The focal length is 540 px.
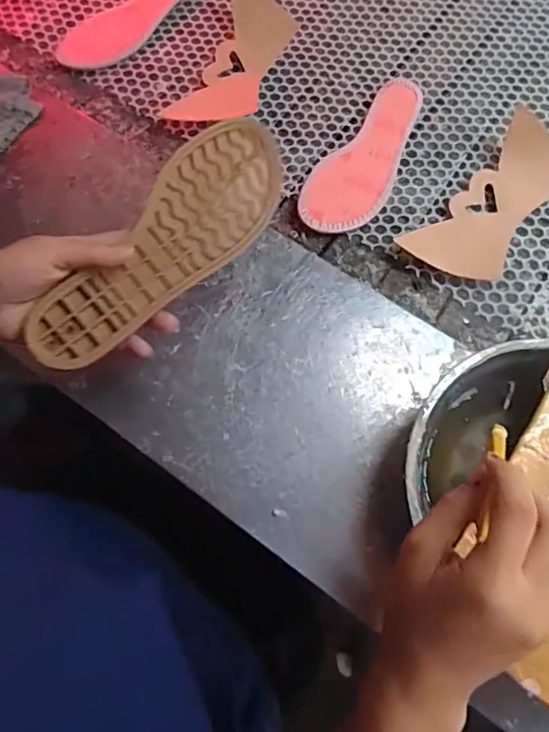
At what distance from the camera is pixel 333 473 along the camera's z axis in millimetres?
452

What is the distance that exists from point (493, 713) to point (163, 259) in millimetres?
402

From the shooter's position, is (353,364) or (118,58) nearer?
(353,364)

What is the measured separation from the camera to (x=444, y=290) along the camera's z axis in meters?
0.530

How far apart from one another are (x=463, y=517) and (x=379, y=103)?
48.5 centimetres

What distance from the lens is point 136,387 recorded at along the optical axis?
0.465m

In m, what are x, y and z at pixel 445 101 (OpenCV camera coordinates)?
(0.200, -0.315, 0.603)

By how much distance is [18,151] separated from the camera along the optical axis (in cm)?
53.3

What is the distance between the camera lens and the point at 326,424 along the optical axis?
18.14 inches

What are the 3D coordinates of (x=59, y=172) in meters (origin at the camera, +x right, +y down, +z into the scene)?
(-0.219, -0.200, 0.524)

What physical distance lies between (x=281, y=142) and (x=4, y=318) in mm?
359

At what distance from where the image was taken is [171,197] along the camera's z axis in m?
0.399

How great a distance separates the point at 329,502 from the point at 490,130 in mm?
449

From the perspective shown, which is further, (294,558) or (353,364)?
(353,364)

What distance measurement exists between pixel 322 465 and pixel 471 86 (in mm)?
483

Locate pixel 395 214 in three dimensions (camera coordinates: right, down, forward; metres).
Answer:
(0.126, -0.164, 0.552)

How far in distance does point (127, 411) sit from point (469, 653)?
0.301 m

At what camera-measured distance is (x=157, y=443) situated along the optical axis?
45.3 cm

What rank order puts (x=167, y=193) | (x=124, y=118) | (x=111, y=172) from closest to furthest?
(x=167, y=193)
(x=111, y=172)
(x=124, y=118)

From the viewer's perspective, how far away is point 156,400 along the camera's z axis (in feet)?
1.516

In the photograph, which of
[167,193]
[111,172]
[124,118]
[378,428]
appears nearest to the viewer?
[167,193]

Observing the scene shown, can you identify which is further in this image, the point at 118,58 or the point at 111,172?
the point at 118,58

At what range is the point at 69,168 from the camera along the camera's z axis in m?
0.525
